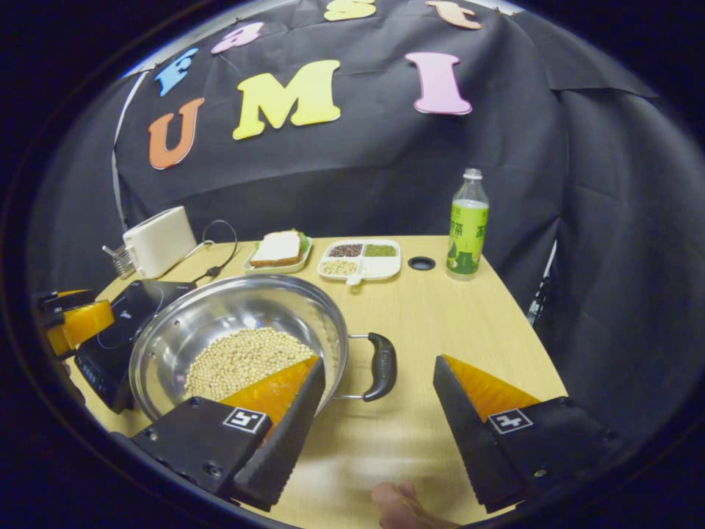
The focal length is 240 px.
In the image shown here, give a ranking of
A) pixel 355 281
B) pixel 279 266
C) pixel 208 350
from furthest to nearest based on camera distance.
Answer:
pixel 279 266
pixel 355 281
pixel 208 350

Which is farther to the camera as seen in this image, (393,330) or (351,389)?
(393,330)

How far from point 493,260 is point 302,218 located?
0.667 metres

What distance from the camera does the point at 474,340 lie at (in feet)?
0.877

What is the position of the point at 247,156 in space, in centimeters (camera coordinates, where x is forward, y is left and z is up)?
(64.0, 35.3, 39.6)

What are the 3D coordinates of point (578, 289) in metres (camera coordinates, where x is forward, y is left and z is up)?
(0.467, -0.685, -0.081)

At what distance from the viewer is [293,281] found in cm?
30.5

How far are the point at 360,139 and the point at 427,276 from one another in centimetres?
48.5

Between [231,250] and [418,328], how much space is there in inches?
21.37

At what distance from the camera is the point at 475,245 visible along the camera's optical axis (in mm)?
358

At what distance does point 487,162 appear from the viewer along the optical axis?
0.564 m

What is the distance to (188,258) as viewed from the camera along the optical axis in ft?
1.928

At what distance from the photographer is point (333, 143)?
60.7cm

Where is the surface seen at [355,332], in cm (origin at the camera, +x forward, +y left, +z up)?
(31.5, -0.2, -10.7)

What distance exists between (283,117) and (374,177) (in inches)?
14.60

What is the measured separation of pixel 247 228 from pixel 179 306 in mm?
527

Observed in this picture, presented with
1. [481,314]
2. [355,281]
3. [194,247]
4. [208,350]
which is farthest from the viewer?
[194,247]

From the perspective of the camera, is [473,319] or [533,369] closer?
[533,369]

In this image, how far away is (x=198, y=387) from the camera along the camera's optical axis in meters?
0.211

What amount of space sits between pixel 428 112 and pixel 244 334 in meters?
0.744

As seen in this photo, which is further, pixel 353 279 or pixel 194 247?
pixel 194 247

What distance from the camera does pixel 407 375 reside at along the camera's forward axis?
0.778 feet

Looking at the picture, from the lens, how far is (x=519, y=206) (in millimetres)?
608
